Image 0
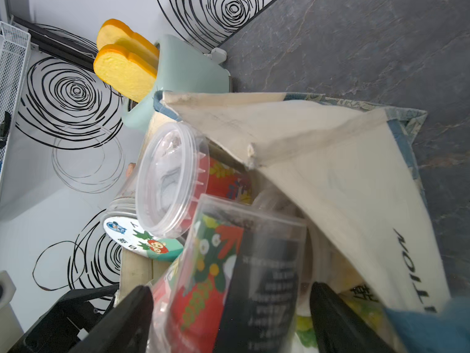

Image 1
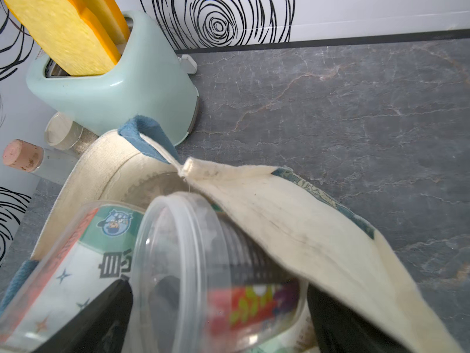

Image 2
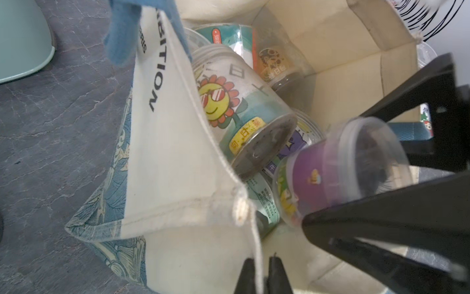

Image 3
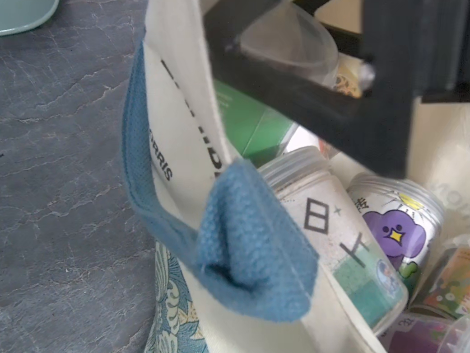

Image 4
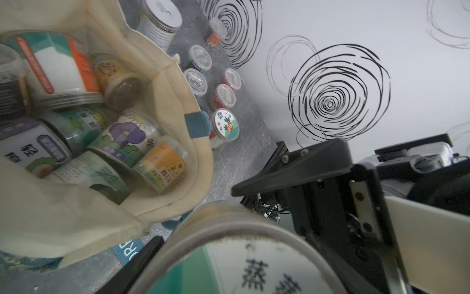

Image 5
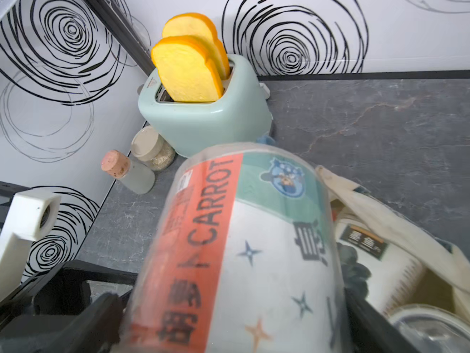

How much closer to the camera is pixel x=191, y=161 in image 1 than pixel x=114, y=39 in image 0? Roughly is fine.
238 millimetres

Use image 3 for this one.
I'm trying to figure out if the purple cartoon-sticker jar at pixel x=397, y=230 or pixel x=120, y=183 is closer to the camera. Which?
the purple cartoon-sticker jar at pixel x=397, y=230

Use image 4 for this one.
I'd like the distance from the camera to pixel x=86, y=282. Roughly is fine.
242 millimetres

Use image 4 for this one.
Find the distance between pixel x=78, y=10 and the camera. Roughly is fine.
209 millimetres

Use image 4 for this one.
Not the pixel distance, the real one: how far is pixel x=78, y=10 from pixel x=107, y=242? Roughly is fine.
264 millimetres

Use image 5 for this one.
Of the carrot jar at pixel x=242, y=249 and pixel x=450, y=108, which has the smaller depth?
the carrot jar at pixel x=242, y=249

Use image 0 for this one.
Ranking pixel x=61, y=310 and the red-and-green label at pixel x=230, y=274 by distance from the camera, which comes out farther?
pixel x=61, y=310

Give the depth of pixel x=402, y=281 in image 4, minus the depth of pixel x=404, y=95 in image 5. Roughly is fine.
-323 millimetres

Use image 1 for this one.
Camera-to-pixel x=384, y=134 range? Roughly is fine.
291 millimetres

